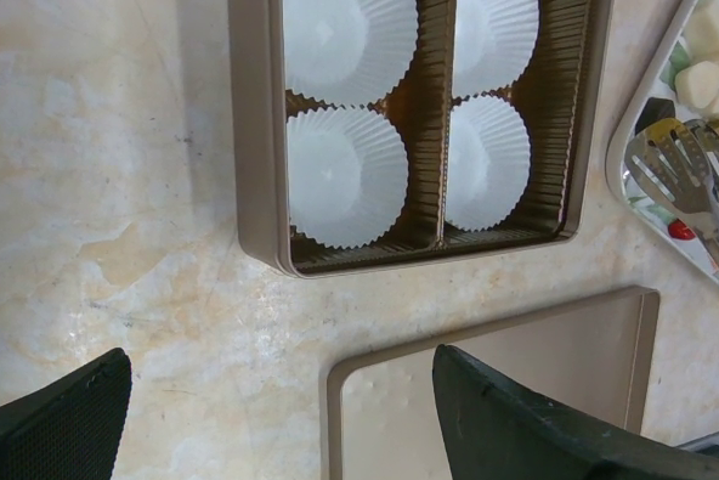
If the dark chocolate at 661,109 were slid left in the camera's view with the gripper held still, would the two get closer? Yes
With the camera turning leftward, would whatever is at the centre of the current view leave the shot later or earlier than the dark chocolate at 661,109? Later
